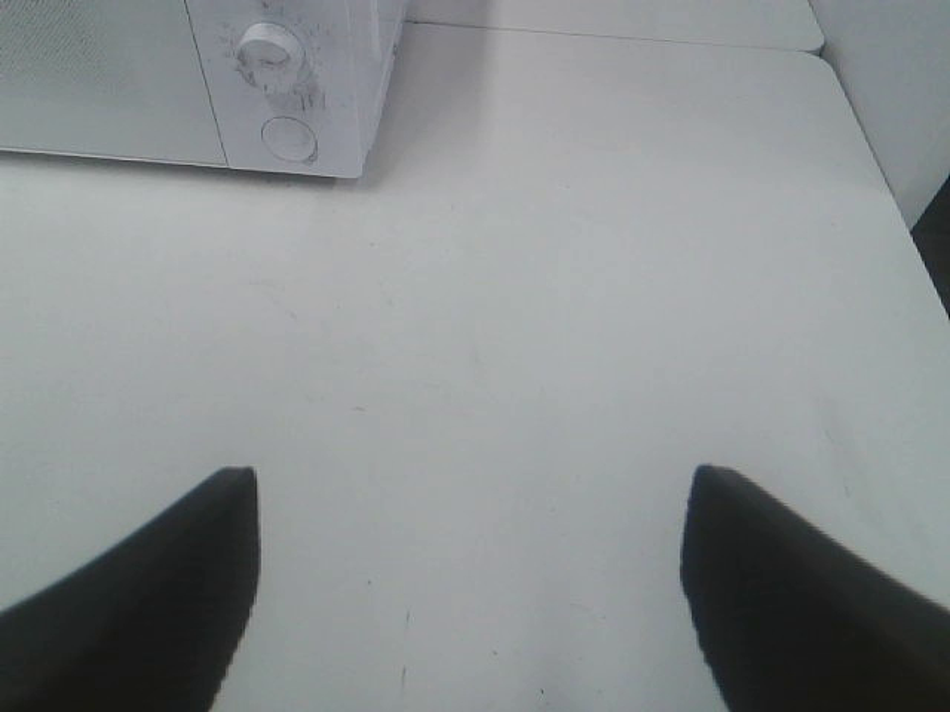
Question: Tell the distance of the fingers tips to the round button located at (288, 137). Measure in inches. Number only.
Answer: 17

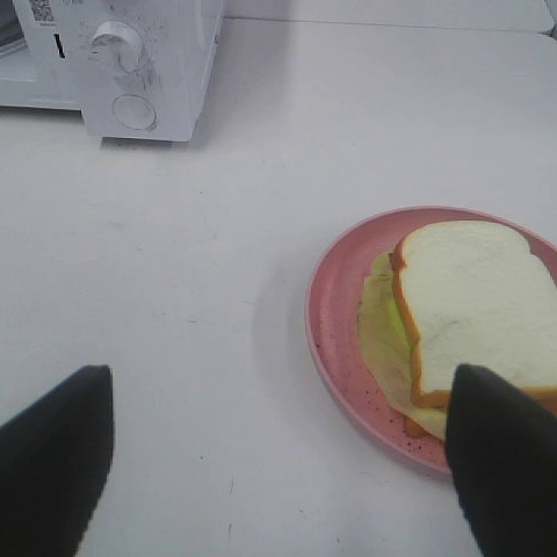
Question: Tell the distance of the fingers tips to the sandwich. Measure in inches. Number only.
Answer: 11

